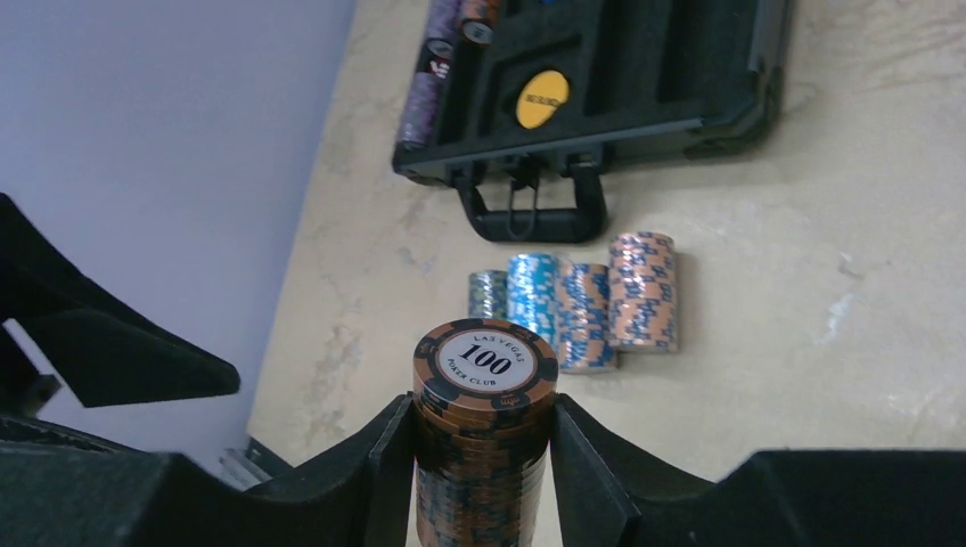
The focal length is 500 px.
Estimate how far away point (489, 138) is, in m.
0.391
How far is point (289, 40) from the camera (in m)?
0.733
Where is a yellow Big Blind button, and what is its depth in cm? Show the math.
Position in the image: (545, 94)
Endpoints: (518, 120), (563, 76)
Size in pixels = √((563 − 518)² + (120 − 76)²) = 63 px
Actual size ≈ 4.7 cm
Distance = focal length × actual size ÷ size in pixels = 500 × 4.7 ÷ 63 = 37.3 cm
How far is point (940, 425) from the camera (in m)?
0.215
